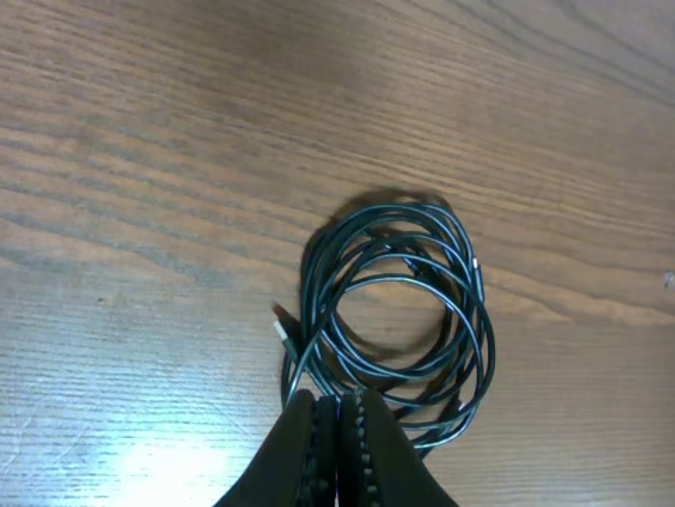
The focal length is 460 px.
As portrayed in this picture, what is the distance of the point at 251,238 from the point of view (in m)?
0.273

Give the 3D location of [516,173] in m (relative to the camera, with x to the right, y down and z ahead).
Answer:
(0.133, -0.059, 0.338)

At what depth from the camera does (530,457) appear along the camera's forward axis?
13.88 inches

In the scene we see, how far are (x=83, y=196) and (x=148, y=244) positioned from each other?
0.041 m

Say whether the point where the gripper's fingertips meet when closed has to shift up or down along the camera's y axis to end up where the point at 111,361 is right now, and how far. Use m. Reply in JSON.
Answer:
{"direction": "down", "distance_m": 0.025}

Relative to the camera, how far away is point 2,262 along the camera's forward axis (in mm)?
231

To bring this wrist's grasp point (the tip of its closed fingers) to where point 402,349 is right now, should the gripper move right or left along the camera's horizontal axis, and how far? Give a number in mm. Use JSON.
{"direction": "right", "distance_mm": 45}

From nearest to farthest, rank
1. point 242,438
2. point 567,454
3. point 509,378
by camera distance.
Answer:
point 242,438, point 509,378, point 567,454

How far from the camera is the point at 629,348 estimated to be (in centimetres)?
38.4

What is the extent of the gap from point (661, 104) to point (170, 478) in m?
0.472

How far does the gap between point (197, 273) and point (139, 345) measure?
0.050 m

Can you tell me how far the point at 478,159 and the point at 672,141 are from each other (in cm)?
20.6

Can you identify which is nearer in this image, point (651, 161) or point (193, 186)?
point (193, 186)

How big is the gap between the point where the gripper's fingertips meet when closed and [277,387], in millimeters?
197

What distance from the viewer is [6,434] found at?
0.767 feet

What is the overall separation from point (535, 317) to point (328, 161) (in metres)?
0.199

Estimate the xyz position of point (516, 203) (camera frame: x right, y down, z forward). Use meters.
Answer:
(0.133, -0.037, 0.339)

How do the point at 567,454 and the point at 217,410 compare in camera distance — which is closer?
the point at 217,410

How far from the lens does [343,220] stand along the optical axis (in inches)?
11.15

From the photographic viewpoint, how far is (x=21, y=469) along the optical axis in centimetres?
23.7

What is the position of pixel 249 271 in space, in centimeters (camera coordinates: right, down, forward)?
(-5.3, 1.0, 27.4)

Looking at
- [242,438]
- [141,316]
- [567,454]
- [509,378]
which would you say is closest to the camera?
[141,316]

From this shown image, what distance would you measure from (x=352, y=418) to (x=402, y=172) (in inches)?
9.50

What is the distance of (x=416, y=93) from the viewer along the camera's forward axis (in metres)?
0.308

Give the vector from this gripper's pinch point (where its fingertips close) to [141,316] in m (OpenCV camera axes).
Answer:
(-0.109, 0.001, 0.159)

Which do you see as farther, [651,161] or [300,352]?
[651,161]

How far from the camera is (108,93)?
245 mm
